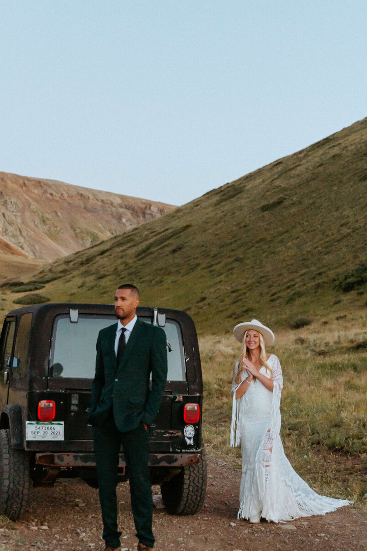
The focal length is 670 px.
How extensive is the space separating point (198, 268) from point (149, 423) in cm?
4605

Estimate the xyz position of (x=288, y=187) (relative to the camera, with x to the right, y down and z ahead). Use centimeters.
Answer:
(913, -765, 5830)

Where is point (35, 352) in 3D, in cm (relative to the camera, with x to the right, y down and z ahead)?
(-135, 71, 621)

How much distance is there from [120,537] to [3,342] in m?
3.13

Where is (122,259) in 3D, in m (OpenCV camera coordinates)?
(-5.78, -1.48, 63.90)

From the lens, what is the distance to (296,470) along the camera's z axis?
9.53 meters

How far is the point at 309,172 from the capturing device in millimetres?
58883

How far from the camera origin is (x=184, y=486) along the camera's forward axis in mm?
6677

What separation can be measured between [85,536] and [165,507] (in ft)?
4.36

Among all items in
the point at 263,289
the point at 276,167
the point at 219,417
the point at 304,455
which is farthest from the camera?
the point at 276,167

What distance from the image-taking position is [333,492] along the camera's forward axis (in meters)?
8.12

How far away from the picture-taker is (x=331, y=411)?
11.8 meters

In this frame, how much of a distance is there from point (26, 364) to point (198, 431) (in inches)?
68.4

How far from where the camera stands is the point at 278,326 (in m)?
32.5

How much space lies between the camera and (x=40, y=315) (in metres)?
6.34

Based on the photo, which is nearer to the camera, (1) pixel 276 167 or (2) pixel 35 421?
(2) pixel 35 421

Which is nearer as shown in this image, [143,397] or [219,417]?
[143,397]

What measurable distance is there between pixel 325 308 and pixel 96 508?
88.5 ft

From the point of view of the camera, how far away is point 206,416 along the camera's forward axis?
13975mm

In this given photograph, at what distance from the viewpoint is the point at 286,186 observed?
58.7m

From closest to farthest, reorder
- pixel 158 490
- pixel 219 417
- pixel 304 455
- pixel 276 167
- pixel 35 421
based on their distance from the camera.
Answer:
pixel 35 421
pixel 158 490
pixel 304 455
pixel 219 417
pixel 276 167

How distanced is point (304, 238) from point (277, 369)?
4026 centimetres

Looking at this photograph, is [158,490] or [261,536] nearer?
[261,536]
